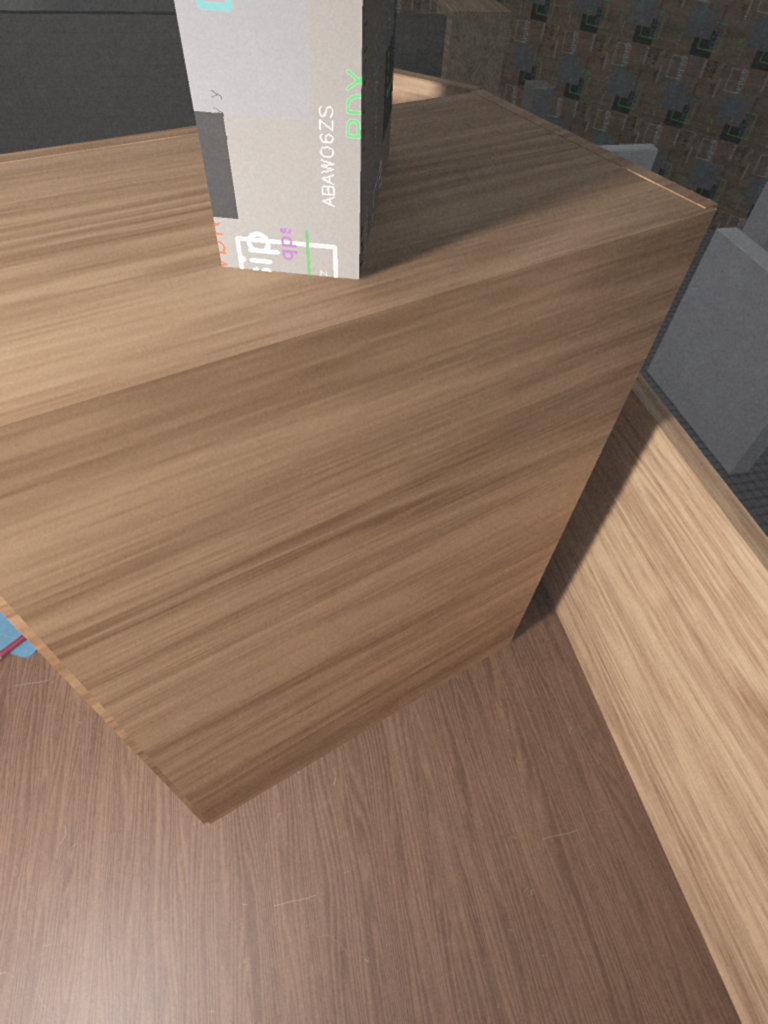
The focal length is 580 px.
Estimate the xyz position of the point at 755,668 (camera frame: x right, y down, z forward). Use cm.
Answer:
(28.7, 12.1, 44.4)

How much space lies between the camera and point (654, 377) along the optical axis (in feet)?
7.516

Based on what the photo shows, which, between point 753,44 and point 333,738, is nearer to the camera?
point 333,738

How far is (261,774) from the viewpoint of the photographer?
1.886ft

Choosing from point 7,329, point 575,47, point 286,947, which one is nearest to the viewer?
point 7,329

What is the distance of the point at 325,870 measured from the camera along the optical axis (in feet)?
1.890

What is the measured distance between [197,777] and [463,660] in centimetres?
32.1

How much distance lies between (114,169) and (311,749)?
0.530m

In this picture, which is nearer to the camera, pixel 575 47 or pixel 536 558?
pixel 536 558

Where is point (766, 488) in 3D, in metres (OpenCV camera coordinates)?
(1.295, -0.080, 1.950)

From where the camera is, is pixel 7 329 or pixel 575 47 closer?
pixel 7 329

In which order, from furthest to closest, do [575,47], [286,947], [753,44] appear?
1. [575,47]
2. [753,44]
3. [286,947]

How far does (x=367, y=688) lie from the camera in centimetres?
56.7

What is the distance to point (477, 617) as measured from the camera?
59.7cm

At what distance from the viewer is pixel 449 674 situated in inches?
27.19

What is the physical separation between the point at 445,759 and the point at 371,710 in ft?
0.352

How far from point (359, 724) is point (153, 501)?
0.460m

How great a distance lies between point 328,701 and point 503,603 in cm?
21.0

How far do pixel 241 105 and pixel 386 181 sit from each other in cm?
13.4

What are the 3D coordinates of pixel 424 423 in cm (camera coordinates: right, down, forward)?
(2.2, -4.8, 31.5)

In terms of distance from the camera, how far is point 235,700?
427 mm

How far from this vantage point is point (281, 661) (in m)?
0.423

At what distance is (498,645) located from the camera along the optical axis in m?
0.719
